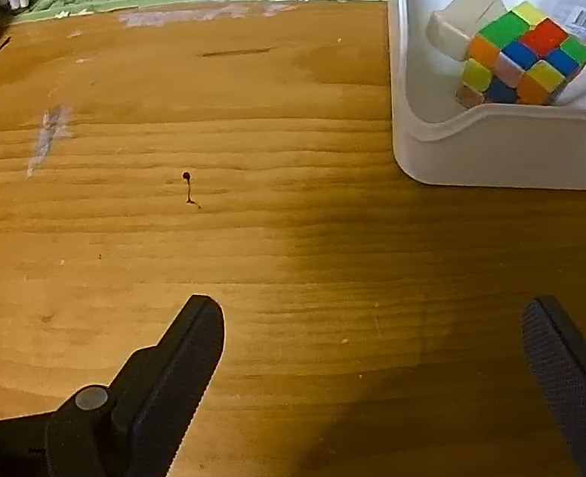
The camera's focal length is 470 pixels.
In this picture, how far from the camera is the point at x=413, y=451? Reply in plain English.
7.9 inches or so.

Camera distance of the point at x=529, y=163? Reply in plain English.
Around 8.1 inches.

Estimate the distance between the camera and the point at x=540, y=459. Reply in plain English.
I'd estimate 7.5 inches.

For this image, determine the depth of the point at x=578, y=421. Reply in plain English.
About 2.9 inches from the camera.

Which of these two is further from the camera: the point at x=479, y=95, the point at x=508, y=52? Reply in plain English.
That would be the point at x=479, y=95.

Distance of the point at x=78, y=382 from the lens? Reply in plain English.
It's roughly 8.7 inches from the lens.

